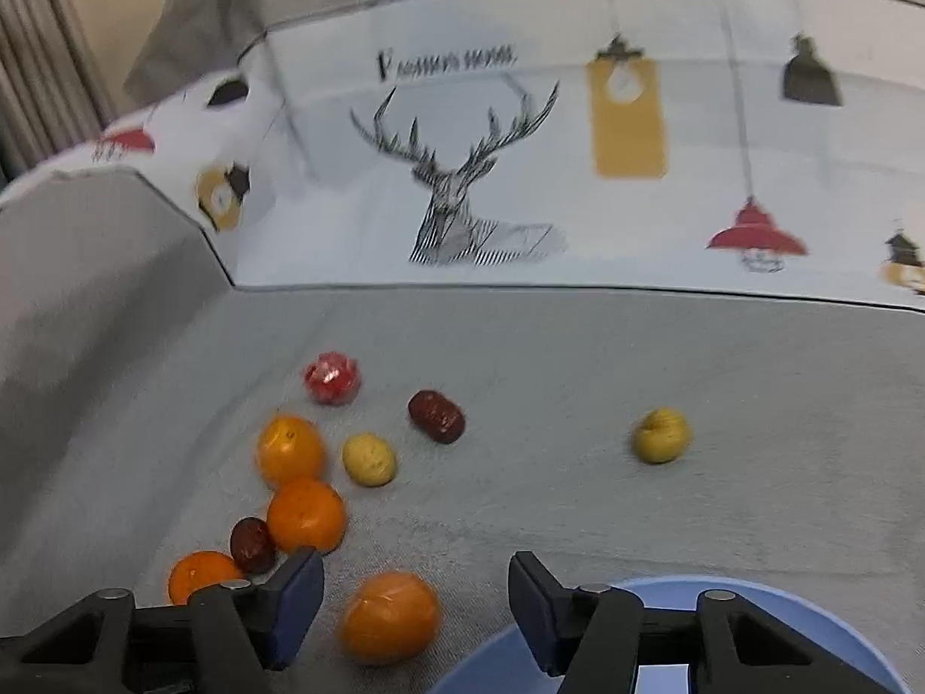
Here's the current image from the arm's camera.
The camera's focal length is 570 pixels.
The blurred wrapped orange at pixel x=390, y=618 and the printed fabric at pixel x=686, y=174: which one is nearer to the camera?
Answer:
The blurred wrapped orange, it seems.
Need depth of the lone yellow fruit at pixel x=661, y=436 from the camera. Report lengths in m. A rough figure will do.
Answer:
Around 0.25 metres.
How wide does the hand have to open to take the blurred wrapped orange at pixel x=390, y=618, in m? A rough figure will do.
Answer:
Probably around 0.04 metres.
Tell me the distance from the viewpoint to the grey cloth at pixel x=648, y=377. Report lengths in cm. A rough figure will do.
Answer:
That's 30 centimetres.
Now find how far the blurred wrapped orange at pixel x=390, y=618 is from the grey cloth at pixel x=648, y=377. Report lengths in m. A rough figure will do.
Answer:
Straight line: 0.20 metres.
